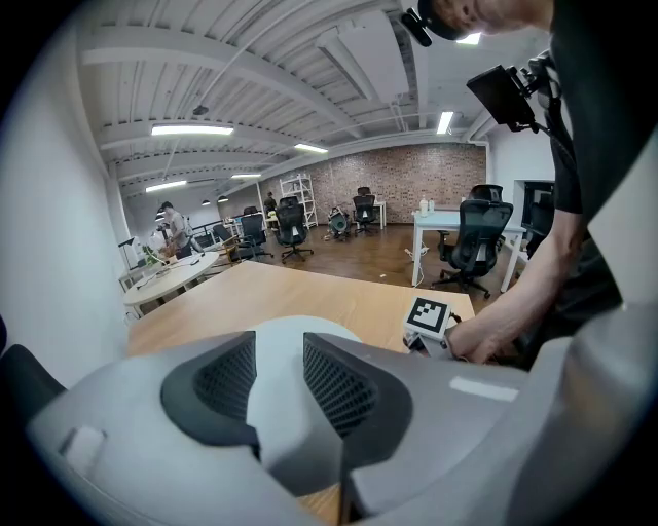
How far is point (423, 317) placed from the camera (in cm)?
22.4

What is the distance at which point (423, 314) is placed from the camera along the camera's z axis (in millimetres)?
228

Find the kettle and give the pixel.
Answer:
(300, 329)
